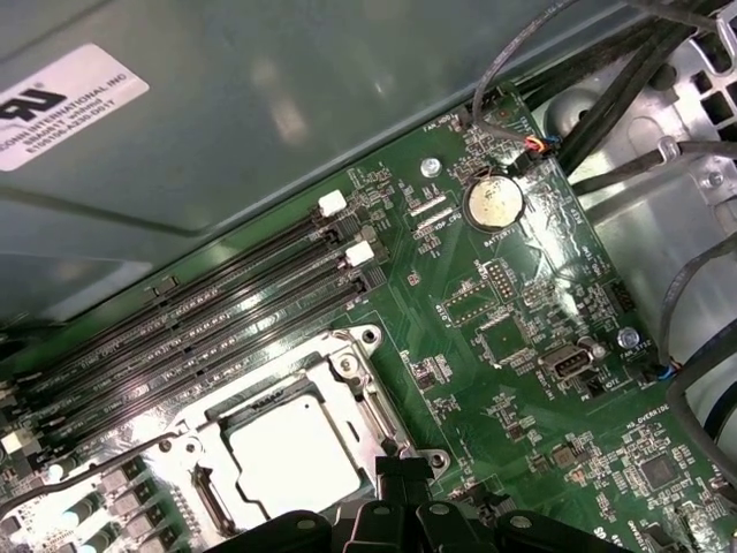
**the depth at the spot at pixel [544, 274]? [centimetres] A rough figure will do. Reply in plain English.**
From the viewpoint of this photo, the spot at pixel [544, 274] is 18 centimetres away.

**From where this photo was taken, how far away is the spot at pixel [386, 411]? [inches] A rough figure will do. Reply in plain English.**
The spot at pixel [386, 411] sits 7 inches from the camera.

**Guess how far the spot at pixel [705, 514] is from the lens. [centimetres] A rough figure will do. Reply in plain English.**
The range from the camera to the spot at pixel [705, 514] is 18 centimetres.

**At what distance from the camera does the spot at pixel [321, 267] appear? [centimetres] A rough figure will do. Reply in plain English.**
The range from the camera to the spot at pixel [321, 267] is 18 centimetres.

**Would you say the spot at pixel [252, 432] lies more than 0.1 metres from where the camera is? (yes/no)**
yes

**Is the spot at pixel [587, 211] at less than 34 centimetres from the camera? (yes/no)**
yes

